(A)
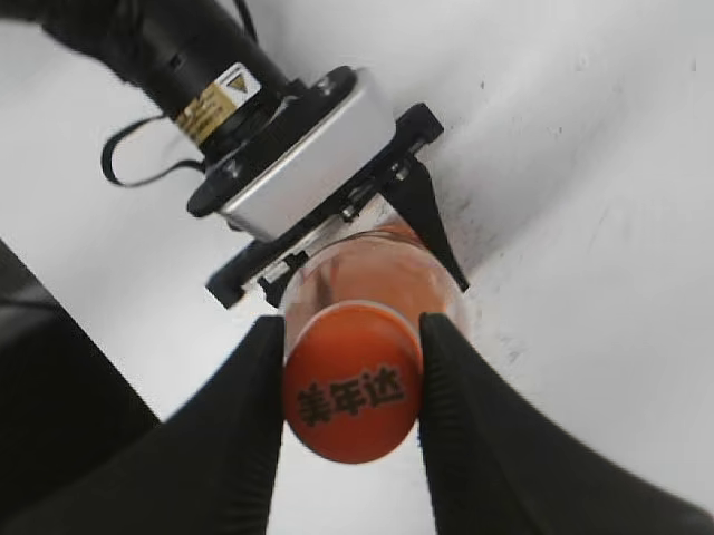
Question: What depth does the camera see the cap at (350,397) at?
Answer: About 10cm

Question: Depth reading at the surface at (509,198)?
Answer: About 33cm

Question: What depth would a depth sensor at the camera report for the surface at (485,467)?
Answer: About 7cm

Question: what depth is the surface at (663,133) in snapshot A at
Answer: About 31cm

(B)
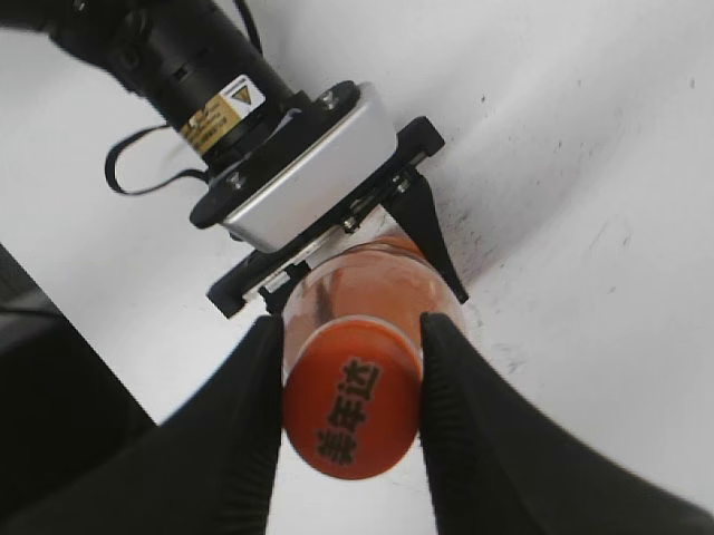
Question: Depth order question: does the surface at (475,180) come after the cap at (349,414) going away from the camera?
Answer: Yes

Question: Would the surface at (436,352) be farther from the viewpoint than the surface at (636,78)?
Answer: No

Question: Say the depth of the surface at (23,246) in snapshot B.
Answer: About 37cm

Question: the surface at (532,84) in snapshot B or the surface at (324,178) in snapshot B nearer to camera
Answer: The surface at (324,178) in snapshot B

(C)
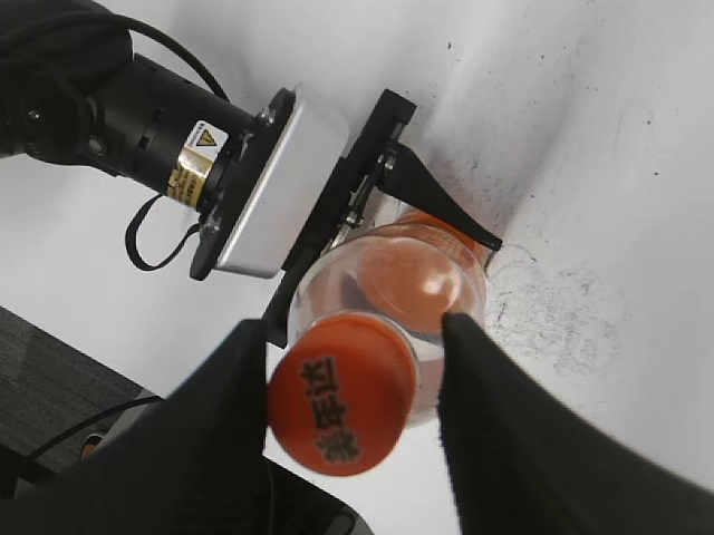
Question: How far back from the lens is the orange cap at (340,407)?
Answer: About 10cm

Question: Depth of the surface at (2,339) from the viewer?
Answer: About 134cm

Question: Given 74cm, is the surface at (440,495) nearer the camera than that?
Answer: Yes

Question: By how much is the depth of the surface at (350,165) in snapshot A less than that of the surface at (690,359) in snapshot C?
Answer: 12cm

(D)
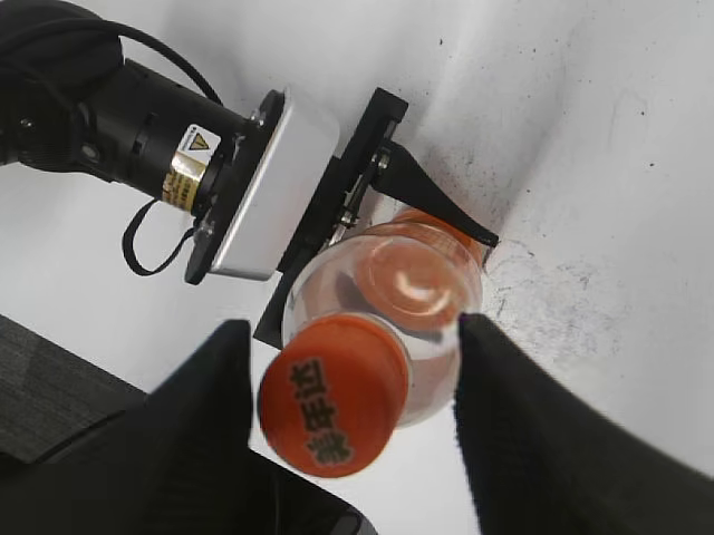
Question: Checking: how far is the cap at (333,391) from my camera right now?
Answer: About 10cm

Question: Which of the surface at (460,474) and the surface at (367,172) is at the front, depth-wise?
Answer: The surface at (367,172)

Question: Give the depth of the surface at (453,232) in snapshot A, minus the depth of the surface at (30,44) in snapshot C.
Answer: 12cm

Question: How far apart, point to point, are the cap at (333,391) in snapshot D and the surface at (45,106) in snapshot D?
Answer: About 19cm

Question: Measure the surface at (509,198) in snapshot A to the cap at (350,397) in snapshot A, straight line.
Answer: About 25cm

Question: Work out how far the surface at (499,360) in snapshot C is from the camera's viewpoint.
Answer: About 10cm

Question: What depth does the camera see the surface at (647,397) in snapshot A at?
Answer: About 32cm

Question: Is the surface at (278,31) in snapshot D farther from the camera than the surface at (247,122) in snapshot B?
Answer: Yes

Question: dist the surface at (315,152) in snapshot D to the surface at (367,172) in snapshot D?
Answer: About 7cm

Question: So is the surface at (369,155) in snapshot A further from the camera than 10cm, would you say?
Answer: Yes

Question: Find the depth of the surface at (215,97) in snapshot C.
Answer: About 25cm

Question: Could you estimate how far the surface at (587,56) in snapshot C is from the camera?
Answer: About 30cm

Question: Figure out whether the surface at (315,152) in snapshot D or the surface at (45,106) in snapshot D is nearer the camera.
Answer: The surface at (315,152) in snapshot D

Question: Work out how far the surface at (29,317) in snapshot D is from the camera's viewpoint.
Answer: About 41cm

